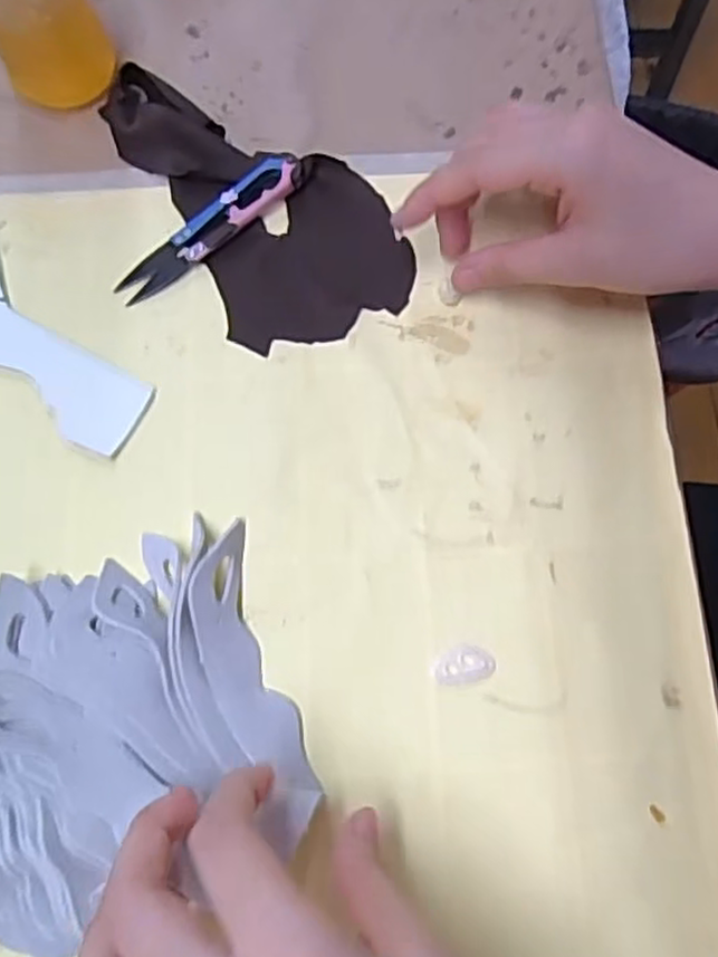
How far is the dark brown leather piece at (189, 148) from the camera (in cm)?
35.6
